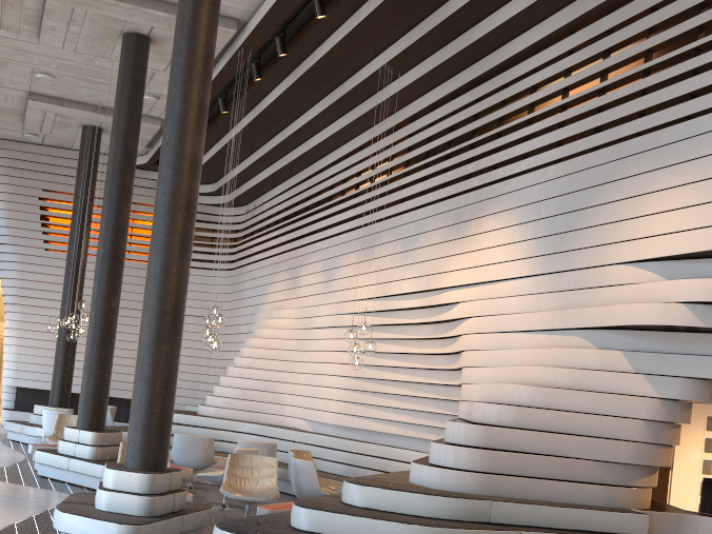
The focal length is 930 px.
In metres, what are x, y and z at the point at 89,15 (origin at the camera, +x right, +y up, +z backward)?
(-3.42, 3.21, -12.12)

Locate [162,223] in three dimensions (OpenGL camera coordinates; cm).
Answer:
(-168, 37, -808)

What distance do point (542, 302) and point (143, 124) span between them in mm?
10457

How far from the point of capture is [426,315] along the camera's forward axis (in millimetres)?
11289

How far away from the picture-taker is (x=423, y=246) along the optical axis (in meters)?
11.4

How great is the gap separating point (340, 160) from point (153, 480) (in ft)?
27.2

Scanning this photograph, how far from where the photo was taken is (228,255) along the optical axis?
20.8 meters

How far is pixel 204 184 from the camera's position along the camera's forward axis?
20515mm

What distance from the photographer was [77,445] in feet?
38.5

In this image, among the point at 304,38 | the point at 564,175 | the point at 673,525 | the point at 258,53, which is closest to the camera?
the point at 673,525

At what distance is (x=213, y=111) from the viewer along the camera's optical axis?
16.1m

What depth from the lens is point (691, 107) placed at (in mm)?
7333

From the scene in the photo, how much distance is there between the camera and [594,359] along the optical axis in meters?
7.71

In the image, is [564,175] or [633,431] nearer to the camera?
[633,431]

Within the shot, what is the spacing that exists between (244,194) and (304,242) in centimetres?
412

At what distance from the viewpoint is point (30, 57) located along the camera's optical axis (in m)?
14.4

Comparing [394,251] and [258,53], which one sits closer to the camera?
[394,251]

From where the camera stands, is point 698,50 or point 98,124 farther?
point 98,124

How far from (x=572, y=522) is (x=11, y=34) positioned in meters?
10.7

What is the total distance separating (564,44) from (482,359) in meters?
3.15

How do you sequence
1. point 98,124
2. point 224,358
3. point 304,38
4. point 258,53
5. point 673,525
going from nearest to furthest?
point 673,525, point 304,38, point 258,53, point 98,124, point 224,358

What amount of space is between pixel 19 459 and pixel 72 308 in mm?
3958

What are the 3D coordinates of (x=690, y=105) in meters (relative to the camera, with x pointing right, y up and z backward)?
(2.54, 1.21, -7.35)
